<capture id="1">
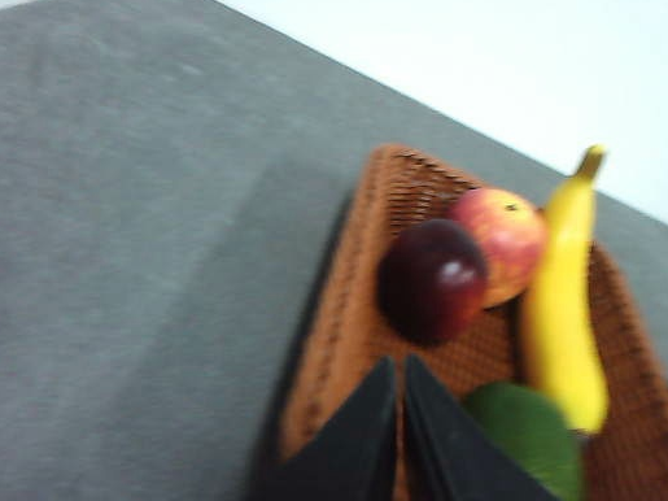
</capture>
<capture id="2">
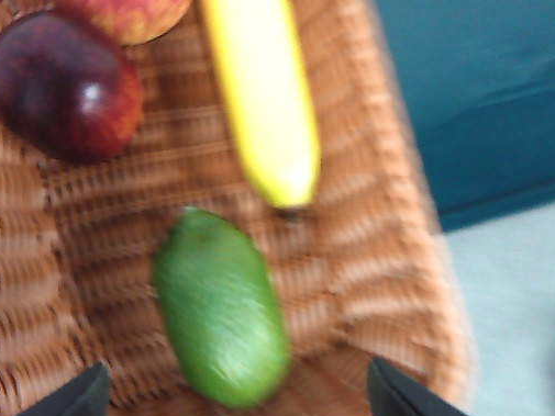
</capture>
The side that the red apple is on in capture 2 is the left.
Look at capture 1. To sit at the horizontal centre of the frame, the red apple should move left.
